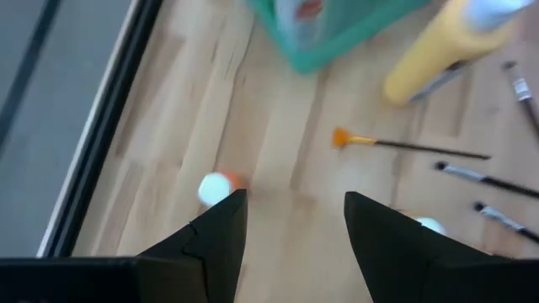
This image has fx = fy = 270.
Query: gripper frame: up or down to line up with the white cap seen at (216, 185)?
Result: down
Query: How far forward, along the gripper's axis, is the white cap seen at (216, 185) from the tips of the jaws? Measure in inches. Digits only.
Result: 4.2
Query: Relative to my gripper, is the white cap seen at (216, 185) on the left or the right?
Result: left
